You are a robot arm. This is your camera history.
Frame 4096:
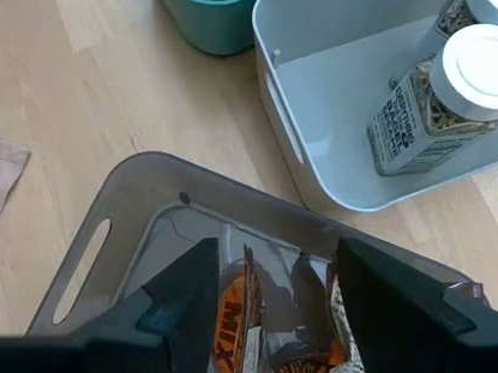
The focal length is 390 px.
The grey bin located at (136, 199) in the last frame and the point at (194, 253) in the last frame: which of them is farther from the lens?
The grey bin located at (136, 199) in the last frame
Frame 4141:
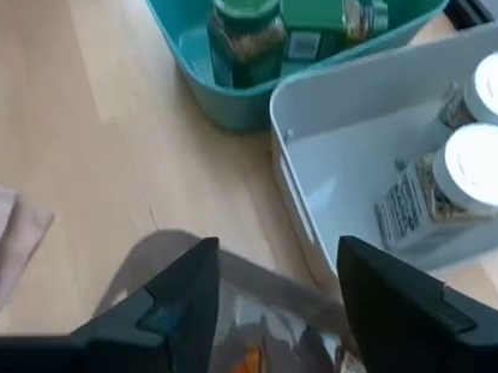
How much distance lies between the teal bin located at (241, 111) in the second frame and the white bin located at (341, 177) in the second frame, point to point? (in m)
0.098 m
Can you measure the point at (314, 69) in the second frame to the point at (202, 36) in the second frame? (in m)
0.148 m
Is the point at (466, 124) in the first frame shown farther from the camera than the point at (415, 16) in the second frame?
No
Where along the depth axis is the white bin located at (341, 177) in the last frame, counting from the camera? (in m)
0.308 m
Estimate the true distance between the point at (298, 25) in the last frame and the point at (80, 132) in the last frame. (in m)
0.199 m
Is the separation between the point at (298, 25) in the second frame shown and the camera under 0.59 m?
Yes
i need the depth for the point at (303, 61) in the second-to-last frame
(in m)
0.297 m
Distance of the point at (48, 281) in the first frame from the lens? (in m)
0.256 m
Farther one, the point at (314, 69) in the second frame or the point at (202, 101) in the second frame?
The point at (202, 101) in the second frame
